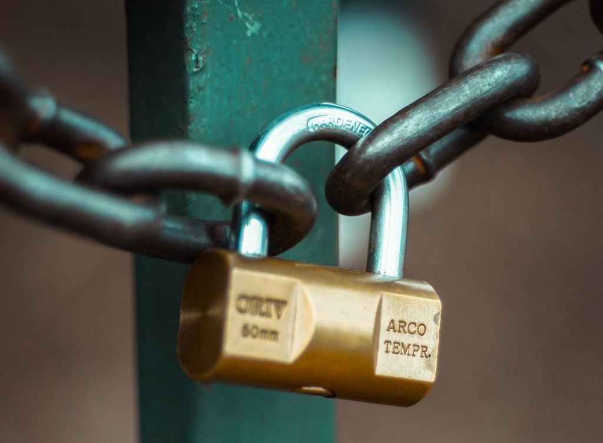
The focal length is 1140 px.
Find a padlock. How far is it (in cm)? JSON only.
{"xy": [312, 299], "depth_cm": 23.6}
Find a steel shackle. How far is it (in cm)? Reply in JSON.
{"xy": [345, 137], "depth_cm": 26.0}
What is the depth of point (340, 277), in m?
0.242
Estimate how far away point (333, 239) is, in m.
0.291
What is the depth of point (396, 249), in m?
0.268
